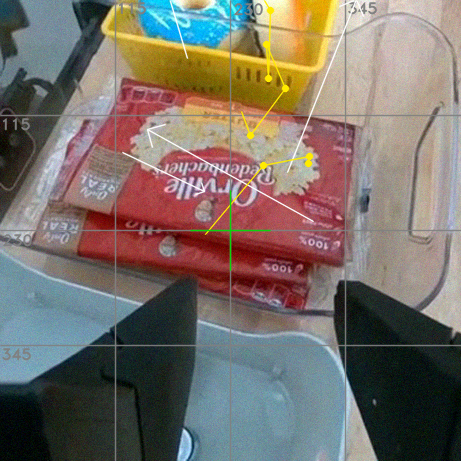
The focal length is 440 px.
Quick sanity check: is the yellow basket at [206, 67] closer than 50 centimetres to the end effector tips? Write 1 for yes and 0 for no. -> 1
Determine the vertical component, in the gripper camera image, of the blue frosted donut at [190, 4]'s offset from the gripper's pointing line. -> up: 8.8 centimetres
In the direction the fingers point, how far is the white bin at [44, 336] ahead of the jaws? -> roughly 11.8 centimetres
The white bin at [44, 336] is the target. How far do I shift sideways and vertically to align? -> left: 11.5 centimetres / down: 9.9 centimetres
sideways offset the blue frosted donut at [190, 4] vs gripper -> left: 3.3 centimetres
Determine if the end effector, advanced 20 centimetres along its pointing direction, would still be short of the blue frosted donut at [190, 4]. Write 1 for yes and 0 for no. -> 1
